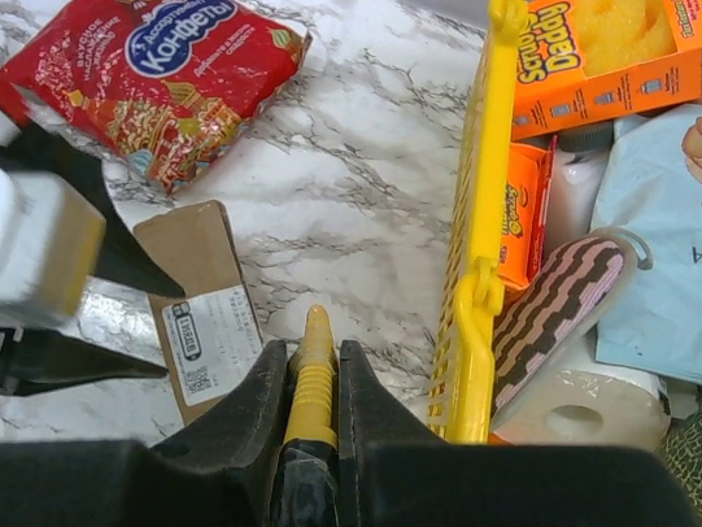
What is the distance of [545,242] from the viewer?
1.185 ft

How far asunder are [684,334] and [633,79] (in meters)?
0.164

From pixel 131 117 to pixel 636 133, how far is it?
0.411m

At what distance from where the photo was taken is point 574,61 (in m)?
0.346

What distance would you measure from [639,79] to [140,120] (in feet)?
1.299

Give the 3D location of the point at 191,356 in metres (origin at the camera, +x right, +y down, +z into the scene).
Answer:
(-0.117, 0.068, 0.366)

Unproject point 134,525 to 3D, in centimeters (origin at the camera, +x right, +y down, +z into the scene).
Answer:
(-1.6, 2.0, 3.7)

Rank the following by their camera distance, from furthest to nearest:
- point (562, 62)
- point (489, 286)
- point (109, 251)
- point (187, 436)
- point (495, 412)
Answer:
1. point (562, 62)
2. point (495, 412)
3. point (109, 251)
4. point (489, 286)
5. point (187, 436)

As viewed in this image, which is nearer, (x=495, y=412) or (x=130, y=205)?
(x=495, y=412)

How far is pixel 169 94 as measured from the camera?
462mm

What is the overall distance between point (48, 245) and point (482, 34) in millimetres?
548

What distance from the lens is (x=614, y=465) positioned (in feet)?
0.111

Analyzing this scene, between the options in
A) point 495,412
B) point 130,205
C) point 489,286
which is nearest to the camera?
point 489,286

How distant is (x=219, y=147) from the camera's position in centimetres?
47.1

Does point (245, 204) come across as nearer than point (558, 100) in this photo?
No

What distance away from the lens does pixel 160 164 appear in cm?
45.5

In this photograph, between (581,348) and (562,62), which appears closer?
(581,348)

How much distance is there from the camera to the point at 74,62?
0.478 metres

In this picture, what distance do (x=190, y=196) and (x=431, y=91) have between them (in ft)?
0.888

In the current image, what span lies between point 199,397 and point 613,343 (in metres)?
0.275

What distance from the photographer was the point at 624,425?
0.309 metres

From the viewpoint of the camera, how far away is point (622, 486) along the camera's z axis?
0.108ft

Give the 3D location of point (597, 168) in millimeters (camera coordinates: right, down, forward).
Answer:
(171, -66, 360)
